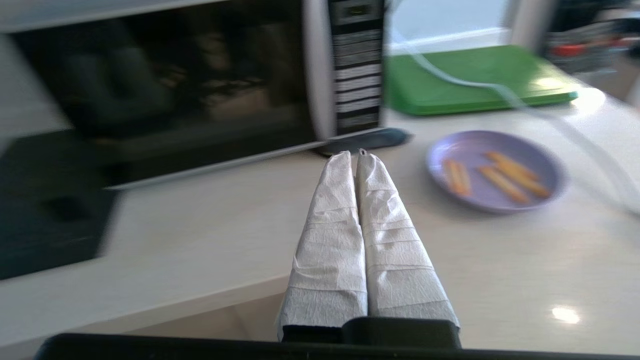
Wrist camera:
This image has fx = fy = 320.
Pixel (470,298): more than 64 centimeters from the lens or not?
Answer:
nope
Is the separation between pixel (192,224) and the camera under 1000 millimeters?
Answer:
yep
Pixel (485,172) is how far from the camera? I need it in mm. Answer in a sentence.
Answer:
The range from the camera to pixel (485,172) is 528 millimeters.
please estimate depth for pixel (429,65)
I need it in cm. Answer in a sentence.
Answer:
The camera is separated from pixel (429,65) by 79.8 centimeters.
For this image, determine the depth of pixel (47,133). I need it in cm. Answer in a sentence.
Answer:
From the lens, pixel (47,133) is about 72.7 centimeters away.
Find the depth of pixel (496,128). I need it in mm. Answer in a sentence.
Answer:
From the lens, pixel (496,128) is about 623 millimeters away.
